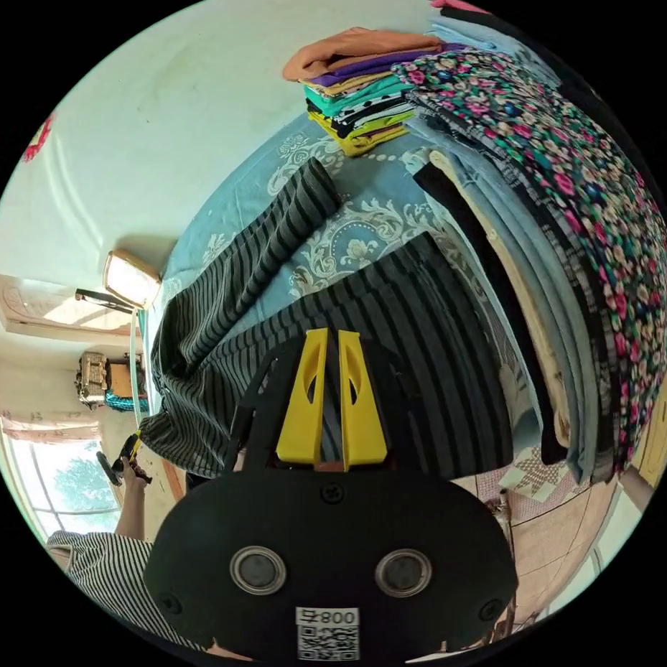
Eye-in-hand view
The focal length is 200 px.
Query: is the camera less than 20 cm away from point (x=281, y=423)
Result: yes
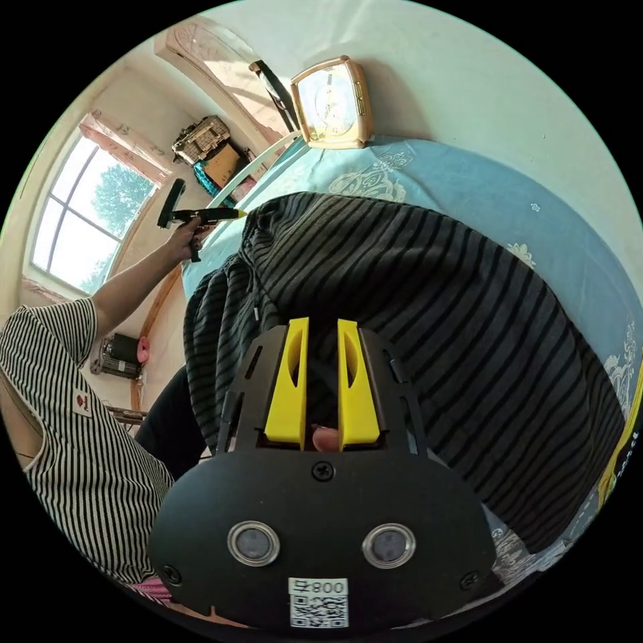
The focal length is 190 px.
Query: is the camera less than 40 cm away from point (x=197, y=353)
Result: yes
